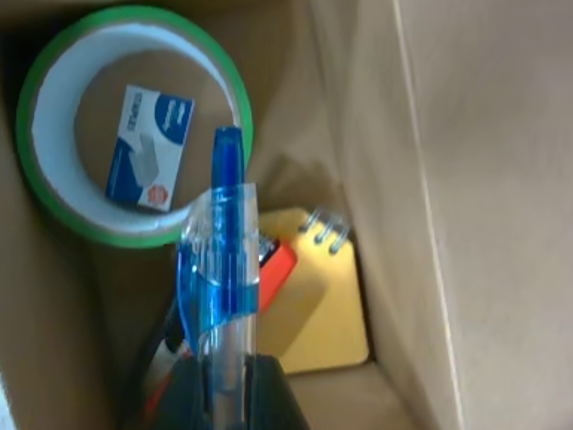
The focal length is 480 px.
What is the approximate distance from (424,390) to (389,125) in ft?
0.311

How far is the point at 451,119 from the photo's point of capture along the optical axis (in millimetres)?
139

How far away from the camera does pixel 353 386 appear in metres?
0.227

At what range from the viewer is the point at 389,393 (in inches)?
8.62

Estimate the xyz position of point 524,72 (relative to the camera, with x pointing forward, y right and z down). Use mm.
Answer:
(138, 65, -39)

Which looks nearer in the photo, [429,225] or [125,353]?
[429,225]

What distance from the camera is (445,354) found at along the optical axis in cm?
15.3

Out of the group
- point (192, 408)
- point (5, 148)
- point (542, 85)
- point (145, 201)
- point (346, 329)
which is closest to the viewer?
point (192, 408)

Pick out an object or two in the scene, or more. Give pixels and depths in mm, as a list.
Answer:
- blue pen (223,253): 85 mm
- tape roll (58,116): 194 mm
- yellow notepad (317,308): 230 mm

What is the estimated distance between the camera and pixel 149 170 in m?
0.212

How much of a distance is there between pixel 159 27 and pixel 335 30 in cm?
6.9

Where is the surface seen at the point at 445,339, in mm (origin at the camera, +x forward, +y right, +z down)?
(151, 47, 37)

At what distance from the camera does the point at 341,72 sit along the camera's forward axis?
0.196 metres

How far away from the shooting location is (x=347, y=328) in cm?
23.4

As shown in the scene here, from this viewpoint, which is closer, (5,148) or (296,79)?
(5,148)

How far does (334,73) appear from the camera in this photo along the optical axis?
0.211 metres

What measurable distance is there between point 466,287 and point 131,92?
15.5 cm

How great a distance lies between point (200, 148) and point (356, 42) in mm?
84
